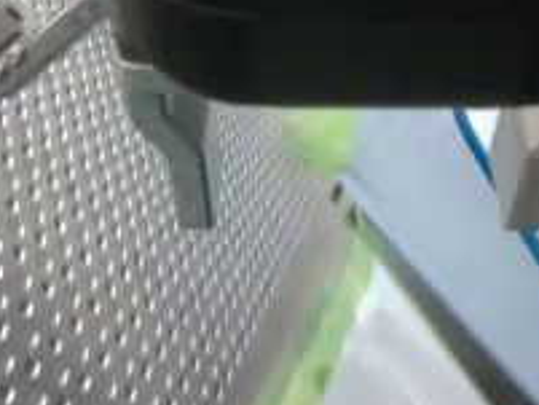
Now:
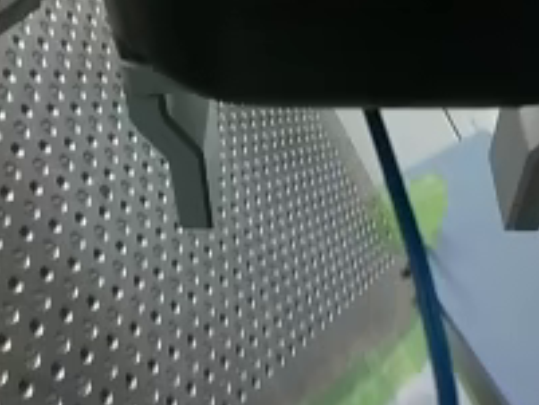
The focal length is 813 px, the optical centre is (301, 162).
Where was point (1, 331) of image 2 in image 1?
[26, 358]
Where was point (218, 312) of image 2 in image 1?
[197, 282]
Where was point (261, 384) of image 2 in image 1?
[249, 341]
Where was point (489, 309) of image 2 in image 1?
[410, 214]
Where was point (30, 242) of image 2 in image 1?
[25, 261]
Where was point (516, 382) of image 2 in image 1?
[445, 276]
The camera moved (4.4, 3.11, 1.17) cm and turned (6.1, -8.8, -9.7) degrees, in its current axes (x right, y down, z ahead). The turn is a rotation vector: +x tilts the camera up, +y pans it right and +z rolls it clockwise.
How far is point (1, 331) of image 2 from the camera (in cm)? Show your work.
Same point in image 1: (26, 358)
Lens distortion: small
Without the rotation = (26, 358) rotated by (-6.1, 8.8, 9.7) degrees = (118, 403)
Parallax in x = 118 - 1 = 117 px
Pixels from centre = 118 - 301 = -183 px
Depth = (focal length * move right - pixels from centre * move ahead) / parallax = (813 * 4.4 - (-183) * 1.17) / 117 = (3577.2 - (-214.11)) / 117 = 3791.31 / 117 = 32.4 cm
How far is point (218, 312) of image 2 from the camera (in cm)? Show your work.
Same point in image 1: (197, 282)
Lens distortion: small
Without the rotation = (197, 282) rotated by (-6.1, 8.8, 9.7) degrees = (295, 361)
Parallax in x = 295 - 218 = 77 px
Pixels from centre = 295 - 301 = -6 px
Depth = (focal length * move right - pixels from centre * move ahead) / parallax = (813 * 4.4 - (-6) * 1.17) / 77 = (3577.2 - (-7.02)) / 77 = 3584.22 / 77 = 46.5 cm
